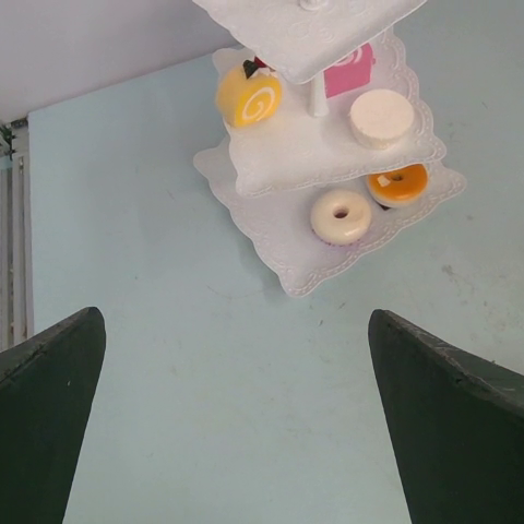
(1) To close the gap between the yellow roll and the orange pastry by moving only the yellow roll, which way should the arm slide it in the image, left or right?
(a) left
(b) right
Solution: (b) right
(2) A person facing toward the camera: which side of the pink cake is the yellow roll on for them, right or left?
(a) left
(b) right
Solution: (b) right
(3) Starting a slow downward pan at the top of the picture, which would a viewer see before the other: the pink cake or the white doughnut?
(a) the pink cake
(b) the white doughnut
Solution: (a) the pink cake
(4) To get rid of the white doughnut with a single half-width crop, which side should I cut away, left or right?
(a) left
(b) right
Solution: (b) right
